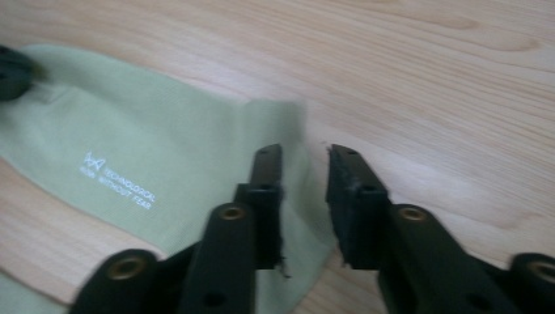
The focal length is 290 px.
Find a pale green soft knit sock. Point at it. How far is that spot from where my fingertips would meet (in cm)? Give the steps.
Where the fingertips would meet: at (299, 173), depth ≈ 11.2 cm
Pale green soft knit sock: at (134, 144), depth ≈ 13.5 cm
Ahead = object depth - fingertip depth = 13.5 - 11.2 = 2.3 cm
Right of the fingertips ≈ -7.7 cm
Down from the fingertips ≈ -1.2 cm
Straight-line distance = √(ahead² + right² + down²) = √(2.3² + (-7.7)² + (-1.2)²) = 8.1 cm
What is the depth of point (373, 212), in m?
0.074
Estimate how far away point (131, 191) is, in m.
0.123
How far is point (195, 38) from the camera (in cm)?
16.6
